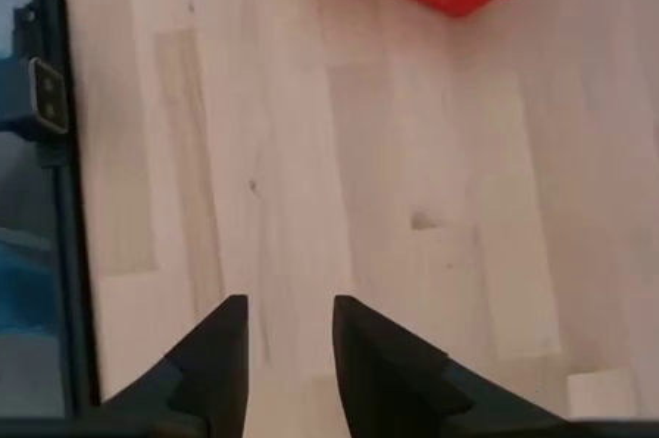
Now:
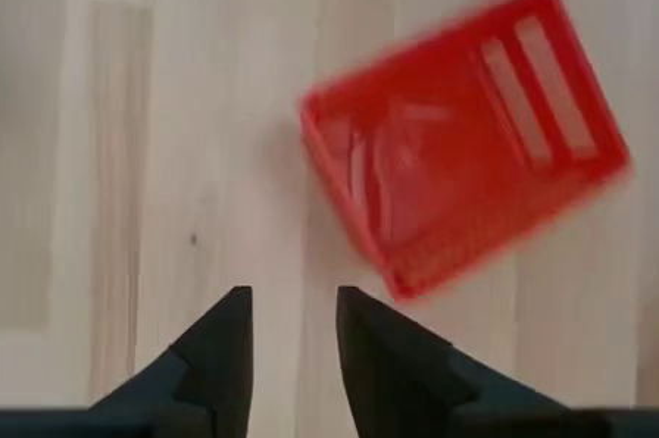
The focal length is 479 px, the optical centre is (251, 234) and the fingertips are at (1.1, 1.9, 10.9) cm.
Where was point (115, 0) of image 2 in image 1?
[170, 31]
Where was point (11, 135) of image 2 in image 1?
[113, 136]
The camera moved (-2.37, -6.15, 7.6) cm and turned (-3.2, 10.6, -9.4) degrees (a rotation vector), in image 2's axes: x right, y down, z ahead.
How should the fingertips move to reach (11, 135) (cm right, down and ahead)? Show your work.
Same point in image 1: (113, 136)
Lens distortion: small
With the camera's turn undone = (113, 136) rotated by (3.2, -10.6, 9.4) degrees = (30, 69)
Shift in y = 69 − 135 = -66 px
Pixels from centre = 69 − 234 = -165 px
Depth = (focal length × move down − pixels from centre × move ahead) / shift = (479 × (-6.15) − (-165) × 7.6) / (-66) = (-2945.85 − (-1254)) / (-66) = -1691.85 / (-66) = 25.6 cm
Right of the camera ≈ -13.0 cm
Down from the camera ≈ -5.4 cm
From the fingertips = (right, down, depth) − fingertips = (-13.0, -5.4, 25.6) − (1.1, 1.9, 10.9) = (-14.1, -7.3, 14.7) cm
Between the fingers? no
